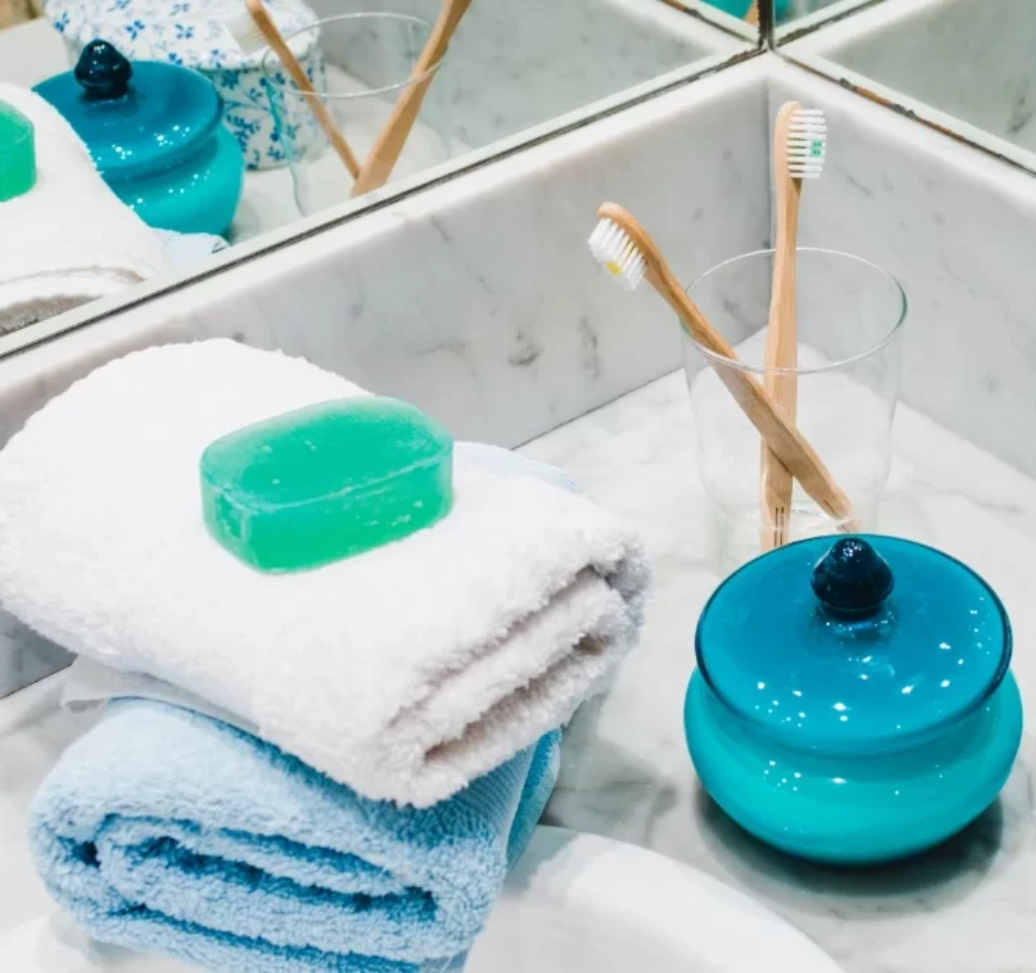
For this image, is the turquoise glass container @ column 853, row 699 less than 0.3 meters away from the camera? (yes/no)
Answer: No
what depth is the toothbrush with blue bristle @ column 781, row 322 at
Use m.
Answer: 0.824 meters
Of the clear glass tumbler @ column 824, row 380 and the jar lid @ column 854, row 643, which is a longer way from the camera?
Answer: The clear glass tumbler
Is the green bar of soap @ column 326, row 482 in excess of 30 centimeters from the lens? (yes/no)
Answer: Yes
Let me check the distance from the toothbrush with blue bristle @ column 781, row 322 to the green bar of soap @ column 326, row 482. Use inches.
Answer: 8.9 inches
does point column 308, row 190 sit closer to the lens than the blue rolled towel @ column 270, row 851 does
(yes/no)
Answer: No
